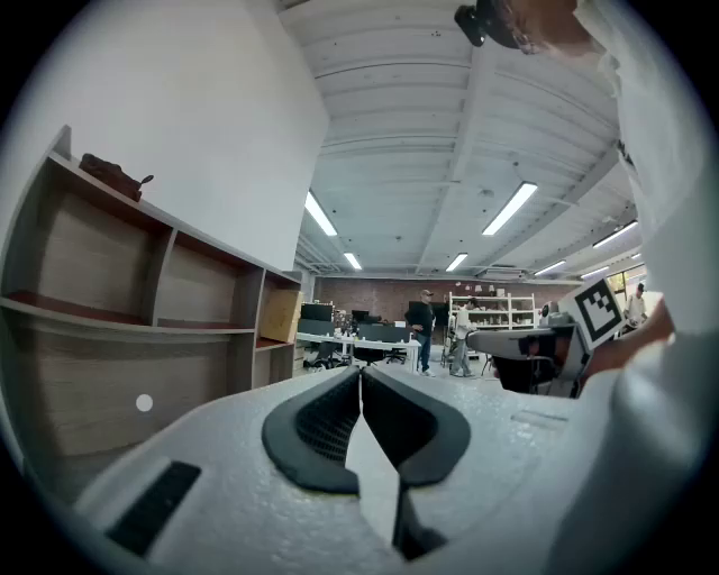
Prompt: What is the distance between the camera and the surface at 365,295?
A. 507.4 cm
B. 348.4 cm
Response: A

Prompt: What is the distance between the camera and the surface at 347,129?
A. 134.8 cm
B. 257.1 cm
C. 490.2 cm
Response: A

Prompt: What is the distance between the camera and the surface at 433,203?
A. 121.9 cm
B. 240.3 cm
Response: B

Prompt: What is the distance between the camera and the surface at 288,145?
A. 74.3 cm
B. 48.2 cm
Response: A

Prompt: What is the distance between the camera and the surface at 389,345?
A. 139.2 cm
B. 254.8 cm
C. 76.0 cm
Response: B

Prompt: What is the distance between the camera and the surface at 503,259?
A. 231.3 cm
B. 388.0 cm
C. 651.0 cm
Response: B

